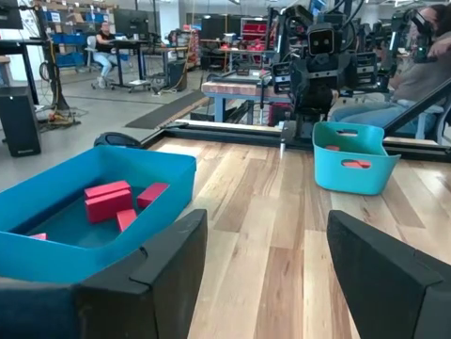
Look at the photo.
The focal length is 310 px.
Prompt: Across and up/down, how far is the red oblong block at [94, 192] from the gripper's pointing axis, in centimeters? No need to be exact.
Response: 23cm left and 12cm down.

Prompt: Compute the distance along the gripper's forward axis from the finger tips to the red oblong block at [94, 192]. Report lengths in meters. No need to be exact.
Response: Approximately 0.30m.

